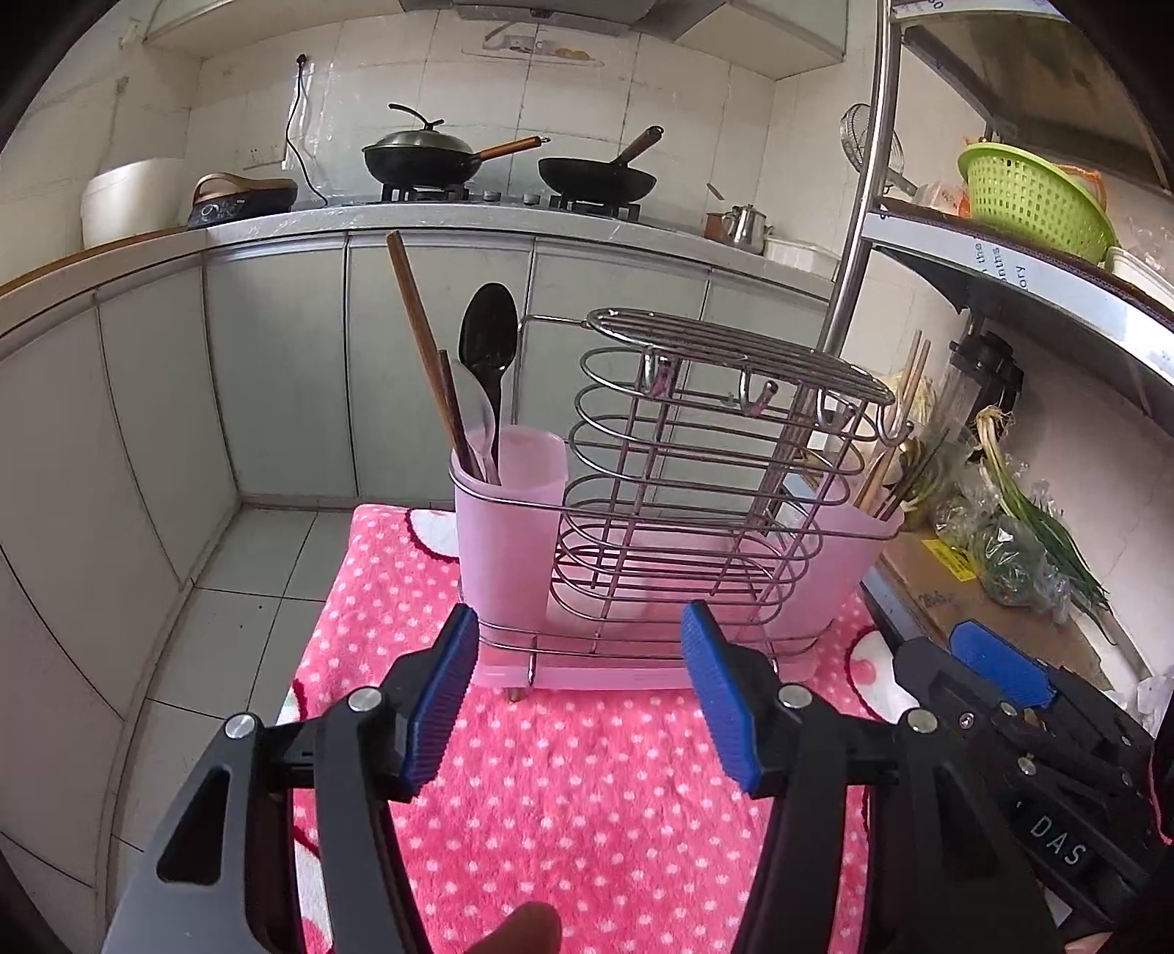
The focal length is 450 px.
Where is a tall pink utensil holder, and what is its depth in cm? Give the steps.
Location: (503, 541)
Opposite edges: (457, 518), (557, 533)
Size in the image = √((557 − 457)² + (533 − 518)²) = 101 px
Physical size ≈ 5.1 cm
Depth = focal length × physical size ÷ size in the image = 450 × 5.1 ÷ 101 = 22.7 cm
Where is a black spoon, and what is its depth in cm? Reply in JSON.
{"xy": [486, 349], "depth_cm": 22.3}
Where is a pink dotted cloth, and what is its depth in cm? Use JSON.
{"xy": [601, 806], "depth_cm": 22.5}
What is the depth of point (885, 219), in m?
0.389
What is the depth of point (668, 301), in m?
0.919
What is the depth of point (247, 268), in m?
0.681
